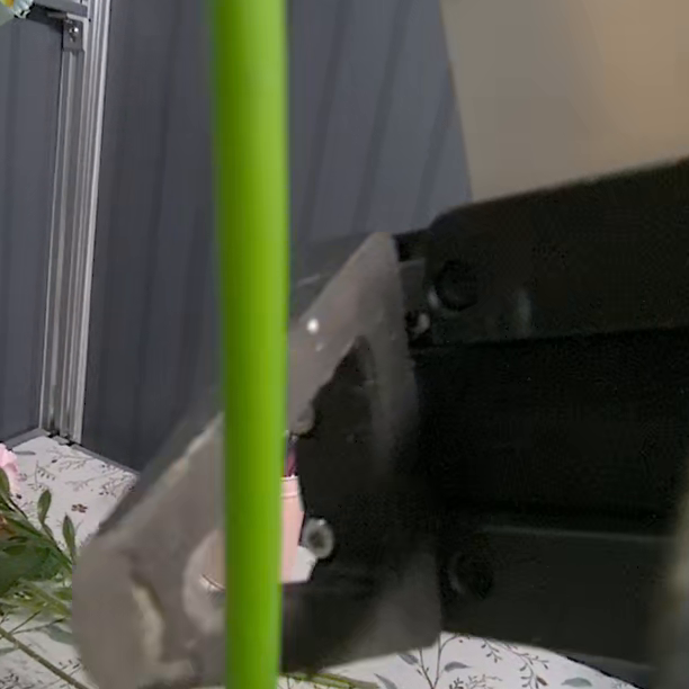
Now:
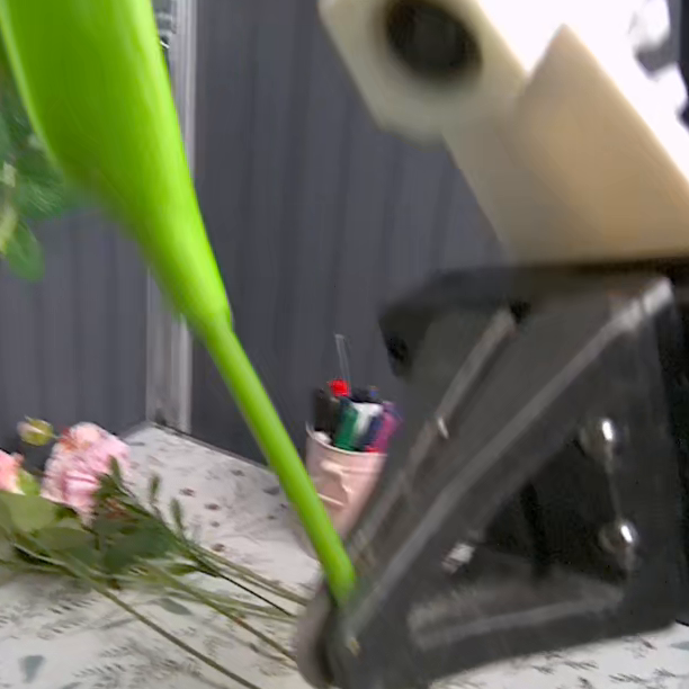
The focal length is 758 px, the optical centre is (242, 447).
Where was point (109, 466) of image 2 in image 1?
out of view
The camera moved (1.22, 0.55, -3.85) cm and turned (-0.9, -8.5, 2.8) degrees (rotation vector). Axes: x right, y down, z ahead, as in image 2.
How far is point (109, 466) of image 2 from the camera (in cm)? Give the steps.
Match in image 1: out of view, so can't triangulate
Estimated depth ≈ 72.8 cm
